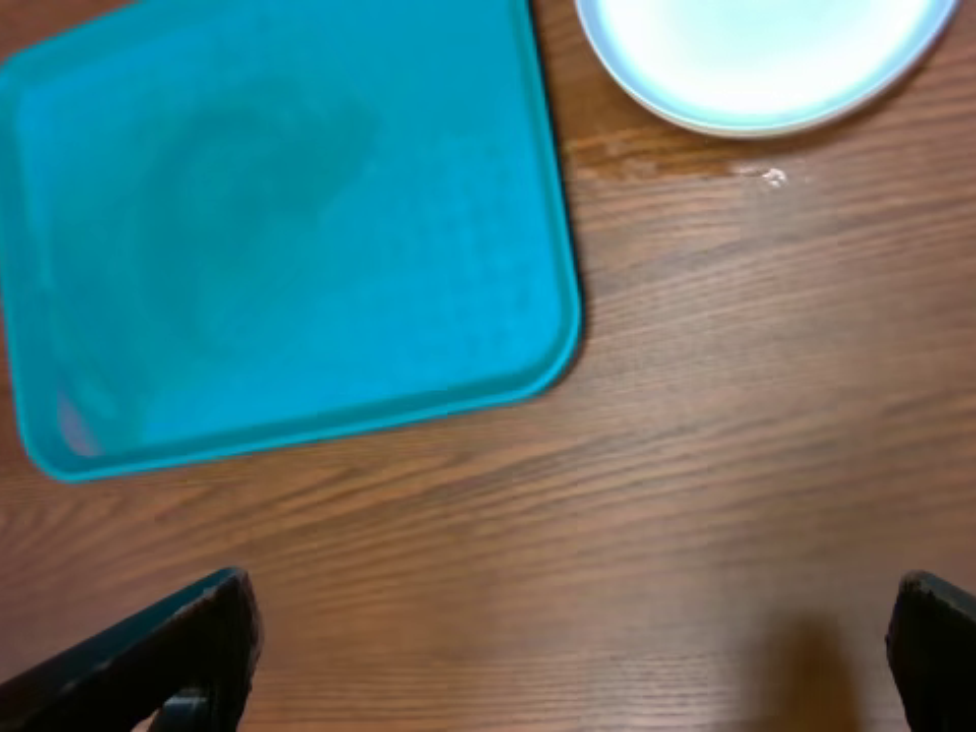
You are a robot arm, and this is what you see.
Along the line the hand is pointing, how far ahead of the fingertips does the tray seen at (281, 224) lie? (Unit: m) Something like 0.335 metres.
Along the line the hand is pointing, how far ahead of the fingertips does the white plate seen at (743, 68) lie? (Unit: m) Something like 0.293 metres.
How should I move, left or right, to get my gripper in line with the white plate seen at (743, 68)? Right, as far as I can tell.
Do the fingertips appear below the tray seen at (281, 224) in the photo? Yes.
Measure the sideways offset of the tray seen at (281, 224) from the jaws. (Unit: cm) Close to 18.3 centimetres to the left.
